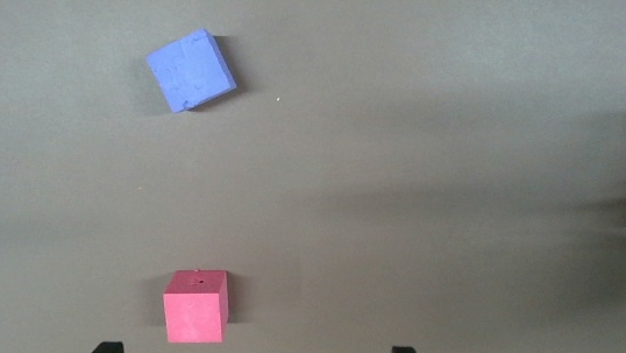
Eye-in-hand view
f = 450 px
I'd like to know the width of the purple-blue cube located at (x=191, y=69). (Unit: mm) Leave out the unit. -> 65
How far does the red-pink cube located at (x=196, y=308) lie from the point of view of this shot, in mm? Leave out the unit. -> 479
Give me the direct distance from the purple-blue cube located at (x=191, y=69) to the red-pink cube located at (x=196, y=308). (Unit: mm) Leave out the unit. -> 244
